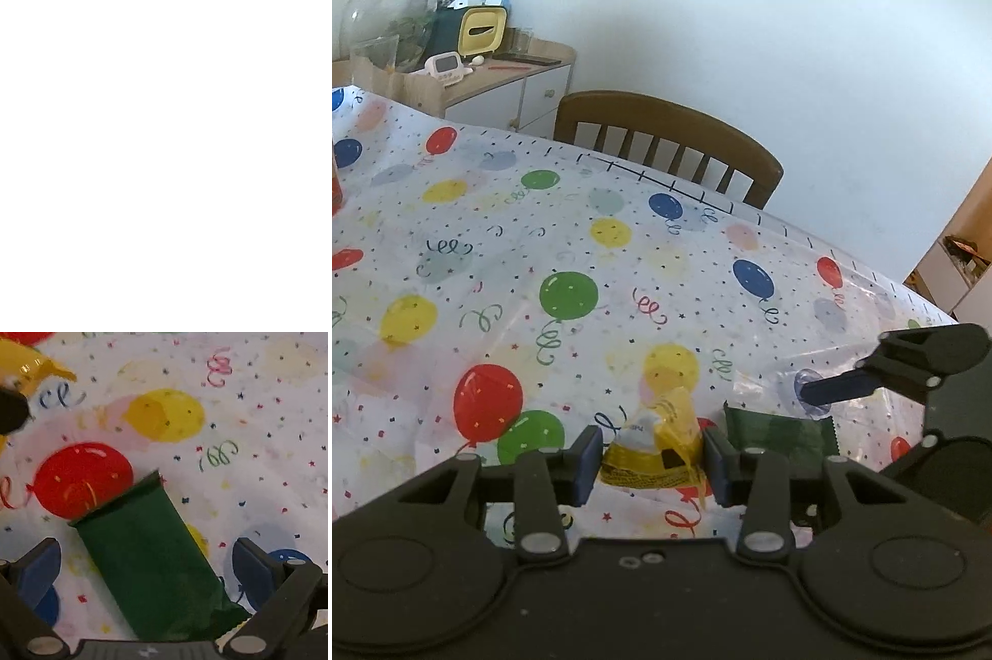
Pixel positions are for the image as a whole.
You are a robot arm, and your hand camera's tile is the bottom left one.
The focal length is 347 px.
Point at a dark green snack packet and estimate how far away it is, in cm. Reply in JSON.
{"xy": [155, 564], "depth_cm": 15.3}
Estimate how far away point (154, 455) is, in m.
0.189
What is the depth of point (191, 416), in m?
0.203
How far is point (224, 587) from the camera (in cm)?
16.1
